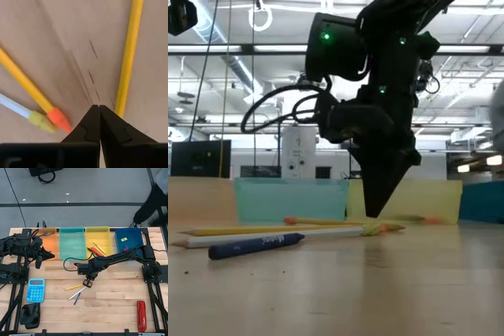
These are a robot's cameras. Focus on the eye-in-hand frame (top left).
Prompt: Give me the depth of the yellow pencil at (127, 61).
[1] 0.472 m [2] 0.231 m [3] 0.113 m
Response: [3] 0.113 m

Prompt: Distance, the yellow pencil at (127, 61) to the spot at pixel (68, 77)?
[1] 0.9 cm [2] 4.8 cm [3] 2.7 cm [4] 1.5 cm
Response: [2] 4.8 cm

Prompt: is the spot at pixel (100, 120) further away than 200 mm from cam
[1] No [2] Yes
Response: [1] No

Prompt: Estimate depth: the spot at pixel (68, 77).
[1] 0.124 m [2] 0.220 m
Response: [1] 0.124 m

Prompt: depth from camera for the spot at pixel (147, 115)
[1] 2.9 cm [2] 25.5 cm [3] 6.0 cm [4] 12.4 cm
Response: [4] 12.4 cm

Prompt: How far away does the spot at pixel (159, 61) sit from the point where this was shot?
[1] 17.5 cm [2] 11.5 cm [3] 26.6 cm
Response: [2] 11.5 cm

